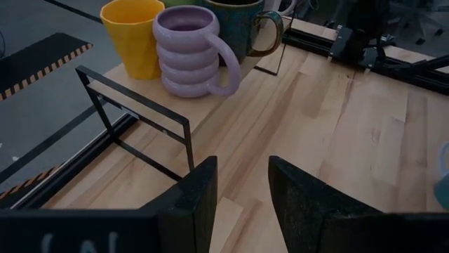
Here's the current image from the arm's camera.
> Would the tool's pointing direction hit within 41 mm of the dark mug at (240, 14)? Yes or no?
no
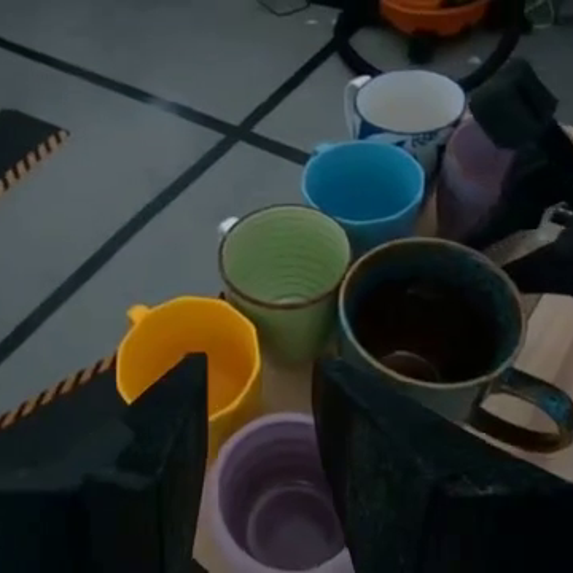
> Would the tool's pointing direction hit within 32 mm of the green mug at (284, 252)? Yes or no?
no
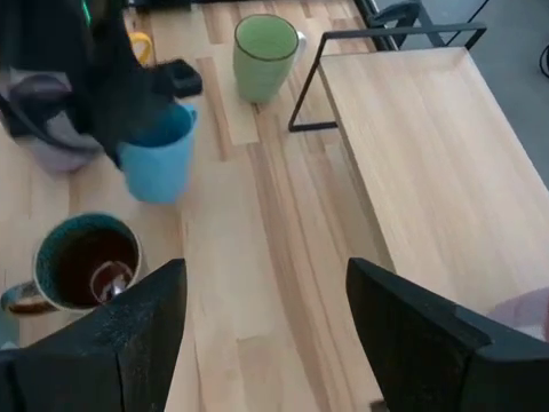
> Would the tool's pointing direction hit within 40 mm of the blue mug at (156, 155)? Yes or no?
no
